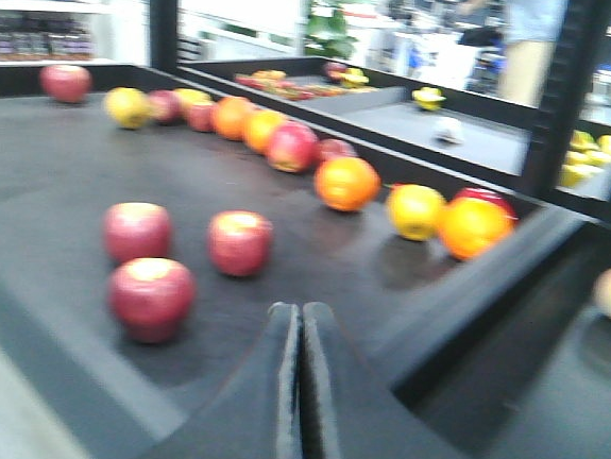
Comparing how far the point at [41, 74] and the point at [359, 350] are from the camera, the nearer is the point at [359, 350].
The depth of the point at [105, 137] exceeds that of the point at [484, 306] by 20.6 inches.
Taking depth into account, the point at [503, 198] and the point at [433, 451] are 34.4 inches apart.
The point at [276, 376] sits 3.4 inches from the camera.
The image puts the point at [503, 198] at a depth of 34.6 inches.
From the point at [484, 306] to the point at [105, 137] it is 32.7 inches.
Judging by eye, the point at [433, 451] is 2.6 inches from the camera.
